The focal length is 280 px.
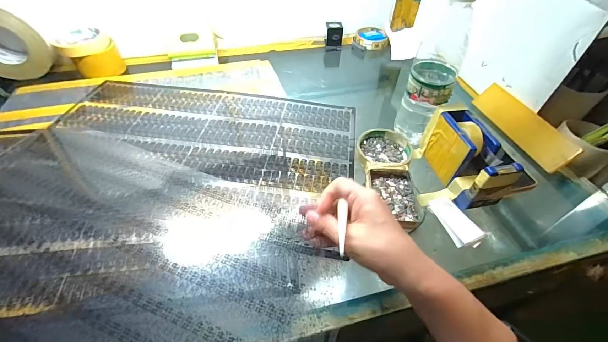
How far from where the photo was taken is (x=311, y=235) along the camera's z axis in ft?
1.051

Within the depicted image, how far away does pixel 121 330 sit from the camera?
276 mm

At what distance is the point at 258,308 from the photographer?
294 mm

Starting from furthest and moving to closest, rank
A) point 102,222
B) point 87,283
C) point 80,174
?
1. point 80,174
2. point 102,222
3. point 87,283

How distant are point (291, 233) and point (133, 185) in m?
0.235

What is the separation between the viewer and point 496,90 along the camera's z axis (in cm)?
52.4

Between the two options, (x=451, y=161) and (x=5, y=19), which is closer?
(x=451, y=161)

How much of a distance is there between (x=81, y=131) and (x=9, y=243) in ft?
0.664

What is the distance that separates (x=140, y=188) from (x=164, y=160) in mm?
55

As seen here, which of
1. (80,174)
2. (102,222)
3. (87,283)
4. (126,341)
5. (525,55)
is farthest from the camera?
(525,55)

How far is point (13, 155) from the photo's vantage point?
437 millimetres

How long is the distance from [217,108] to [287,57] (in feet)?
1.019

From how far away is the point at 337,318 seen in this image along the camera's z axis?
0.296m

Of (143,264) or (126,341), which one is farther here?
(143,264)

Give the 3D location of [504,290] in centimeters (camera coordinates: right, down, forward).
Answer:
(32.8, 19.5, 46.2)

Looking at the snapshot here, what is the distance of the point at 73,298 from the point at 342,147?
384 mm

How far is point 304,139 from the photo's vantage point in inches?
18.24

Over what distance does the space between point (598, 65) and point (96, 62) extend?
35.65 inches

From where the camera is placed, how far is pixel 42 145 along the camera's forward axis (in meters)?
0.452

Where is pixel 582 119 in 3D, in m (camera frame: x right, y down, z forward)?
(0.489, -0.091, 0.497)

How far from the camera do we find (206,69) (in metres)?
0.632

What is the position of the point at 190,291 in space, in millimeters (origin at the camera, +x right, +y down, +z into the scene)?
(-122, 129, 303)
